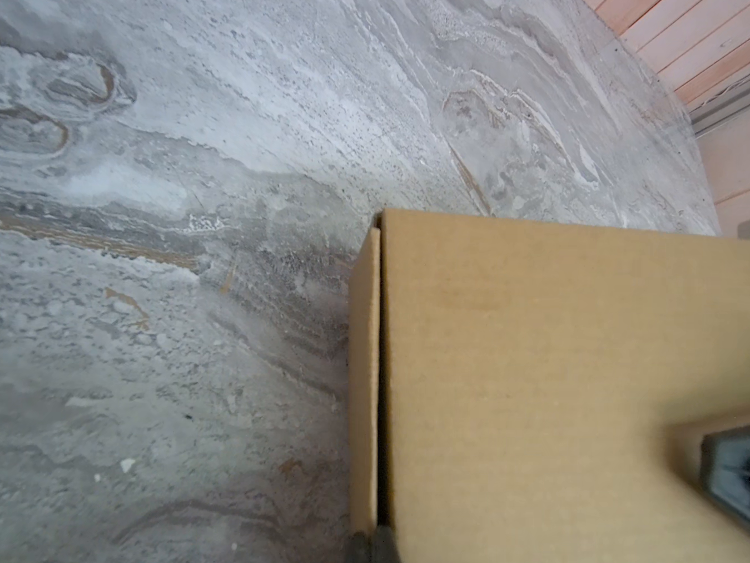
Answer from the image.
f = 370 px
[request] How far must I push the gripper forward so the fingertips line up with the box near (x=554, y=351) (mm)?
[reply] 38 millimetres
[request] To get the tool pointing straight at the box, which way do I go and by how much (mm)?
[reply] right 56 millimetres and up 32 millimetres
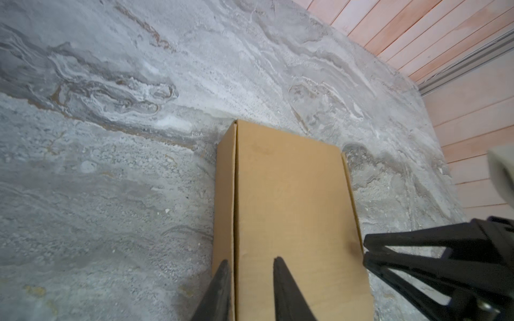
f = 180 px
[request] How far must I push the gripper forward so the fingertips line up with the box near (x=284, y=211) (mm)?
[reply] 61 millimetres
